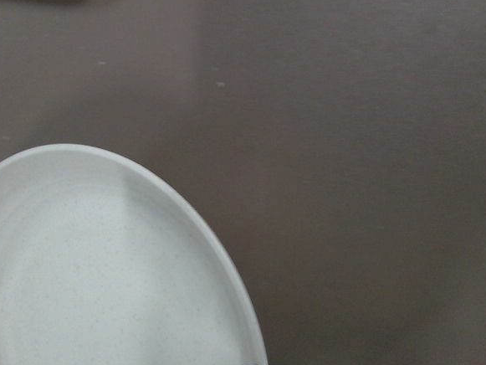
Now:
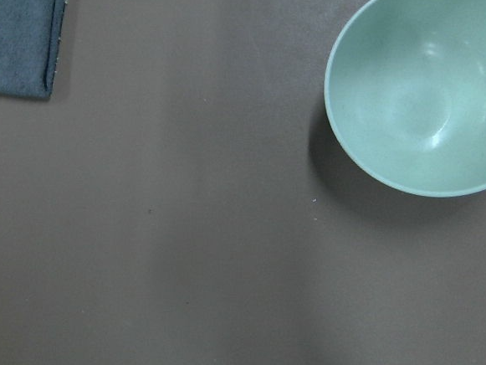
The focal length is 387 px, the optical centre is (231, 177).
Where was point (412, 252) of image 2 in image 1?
out of view
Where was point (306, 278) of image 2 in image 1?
out of view
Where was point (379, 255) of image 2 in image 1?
out of view
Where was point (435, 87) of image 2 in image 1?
out of view
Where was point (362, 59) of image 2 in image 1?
out of view
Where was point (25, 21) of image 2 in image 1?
out of view
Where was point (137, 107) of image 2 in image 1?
out of view
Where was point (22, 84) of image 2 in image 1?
out of view
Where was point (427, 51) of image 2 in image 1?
out of view
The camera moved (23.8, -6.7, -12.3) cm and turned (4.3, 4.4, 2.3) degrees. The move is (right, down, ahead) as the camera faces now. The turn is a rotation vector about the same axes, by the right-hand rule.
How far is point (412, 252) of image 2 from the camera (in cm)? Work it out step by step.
In image 1: out of view, so can't triangulate
Depth by eye ≈ 28.4 cm
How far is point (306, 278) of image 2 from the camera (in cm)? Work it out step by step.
In image 1: out of view, so can't triangulate
Depth by eye ≈ 29.5 cm
